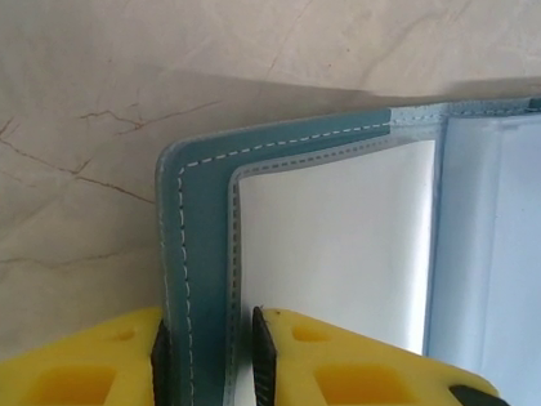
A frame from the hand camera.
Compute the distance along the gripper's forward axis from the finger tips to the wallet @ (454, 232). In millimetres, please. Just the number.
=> 31
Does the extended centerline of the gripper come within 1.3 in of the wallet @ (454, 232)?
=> no
